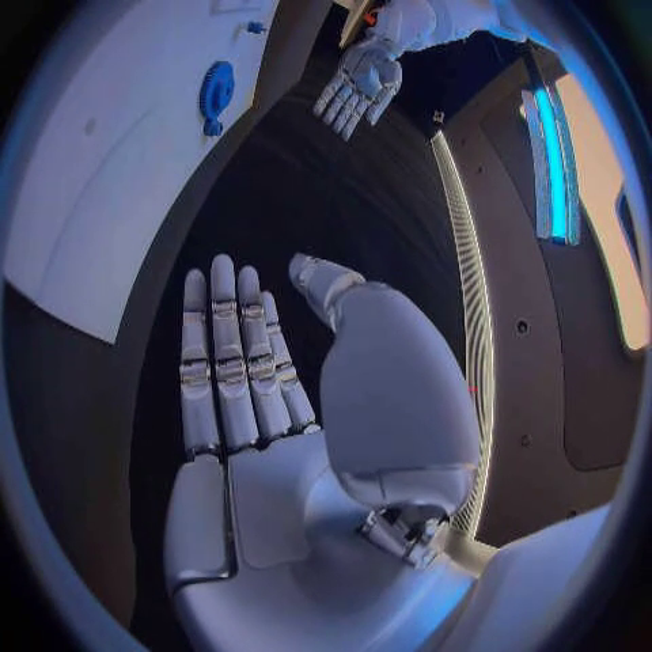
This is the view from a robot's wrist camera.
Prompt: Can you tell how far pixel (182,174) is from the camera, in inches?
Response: 6.1 in

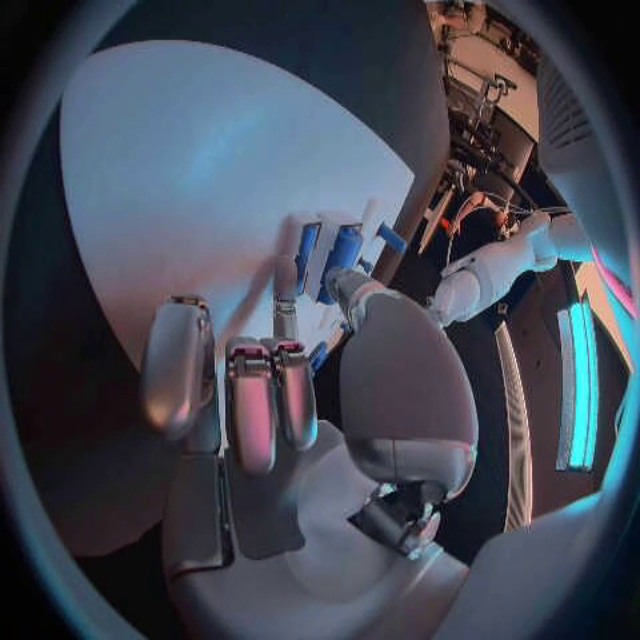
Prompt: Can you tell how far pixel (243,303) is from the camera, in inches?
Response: 4.8 in

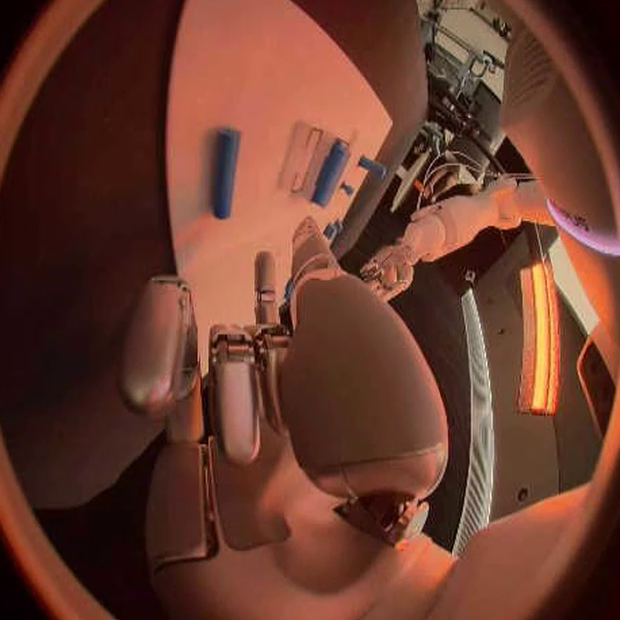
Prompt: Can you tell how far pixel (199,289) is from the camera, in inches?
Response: 6.1 in

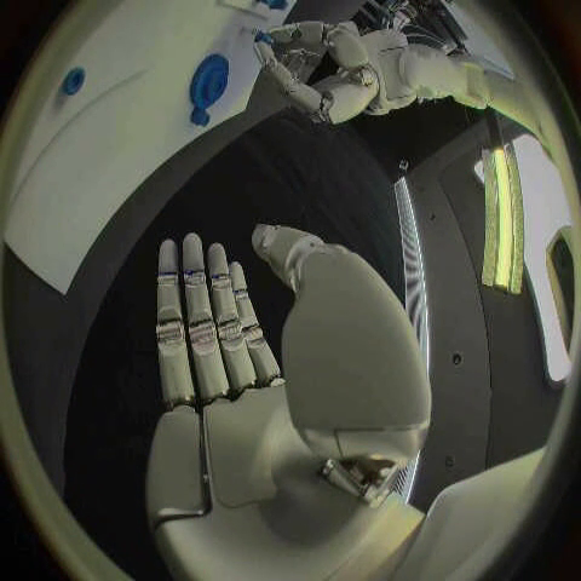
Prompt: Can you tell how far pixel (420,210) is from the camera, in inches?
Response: 70.0 in

